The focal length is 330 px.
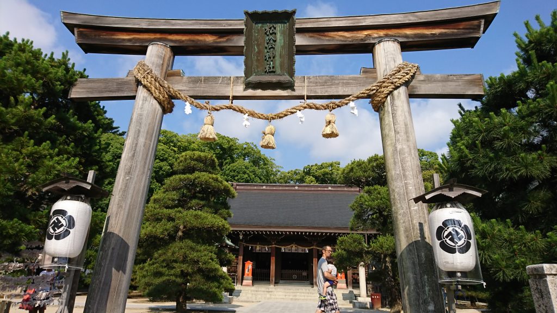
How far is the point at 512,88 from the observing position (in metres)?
4.82

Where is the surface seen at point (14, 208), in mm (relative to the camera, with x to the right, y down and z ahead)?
(-3733, 743, 4625)

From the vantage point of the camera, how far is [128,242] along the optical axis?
338 centimetres

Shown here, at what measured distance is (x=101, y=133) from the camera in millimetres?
6066

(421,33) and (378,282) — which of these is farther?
(378,282)

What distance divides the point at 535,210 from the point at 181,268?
8.60 m

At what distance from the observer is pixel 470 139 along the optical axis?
15.9ft

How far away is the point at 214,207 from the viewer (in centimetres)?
1138

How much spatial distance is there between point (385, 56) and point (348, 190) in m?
21.0

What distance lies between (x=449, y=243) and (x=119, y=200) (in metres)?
3.18

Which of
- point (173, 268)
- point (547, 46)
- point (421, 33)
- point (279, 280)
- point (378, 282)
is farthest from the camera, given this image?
point (279, 280)

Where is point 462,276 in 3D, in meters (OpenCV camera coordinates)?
(1.52, 1.00, 2.70)

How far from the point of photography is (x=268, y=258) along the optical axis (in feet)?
66.9

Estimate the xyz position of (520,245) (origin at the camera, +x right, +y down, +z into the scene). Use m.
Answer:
(2.85, 1.06, 3.86)

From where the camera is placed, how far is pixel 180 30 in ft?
13.5

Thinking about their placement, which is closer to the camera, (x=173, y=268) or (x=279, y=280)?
(x=173, y=268)

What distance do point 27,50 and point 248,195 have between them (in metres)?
19.6

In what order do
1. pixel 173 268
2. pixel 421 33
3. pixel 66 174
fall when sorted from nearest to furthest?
pixel 66 174 → pixel 421 33 → pixel 173 268

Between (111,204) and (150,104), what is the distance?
1230 mm

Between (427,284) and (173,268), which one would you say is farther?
(173,268)

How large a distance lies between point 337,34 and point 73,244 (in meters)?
3.63

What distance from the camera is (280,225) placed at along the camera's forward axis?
58.2 ft

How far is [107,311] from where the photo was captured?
3135mm
